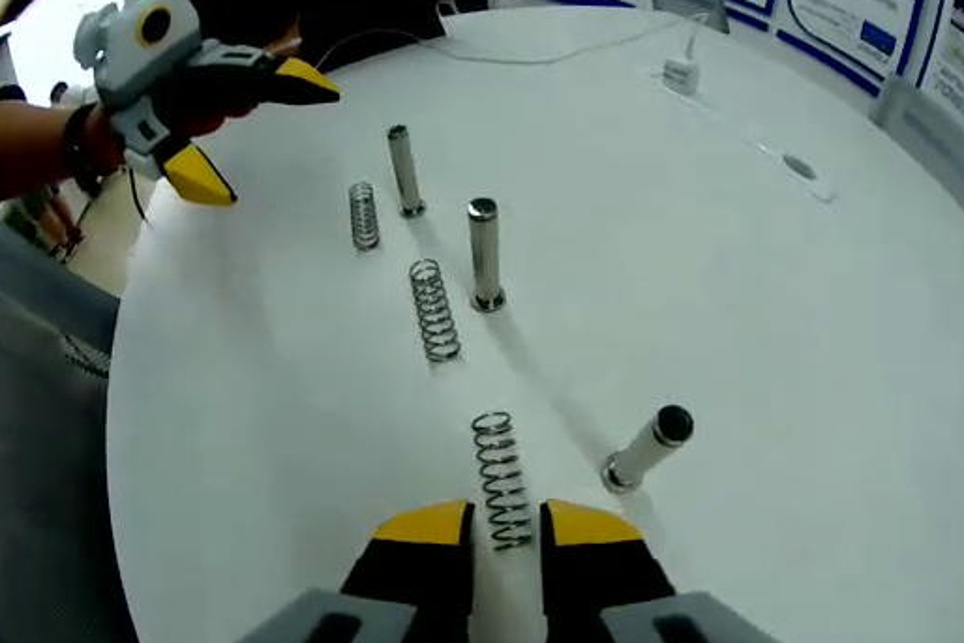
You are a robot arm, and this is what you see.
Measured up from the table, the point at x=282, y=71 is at 94 mm.
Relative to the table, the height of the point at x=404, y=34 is 16 mm.
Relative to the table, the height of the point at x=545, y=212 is 0 mm.
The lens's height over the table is 151 mm.
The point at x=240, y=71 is 103 mm above the table.
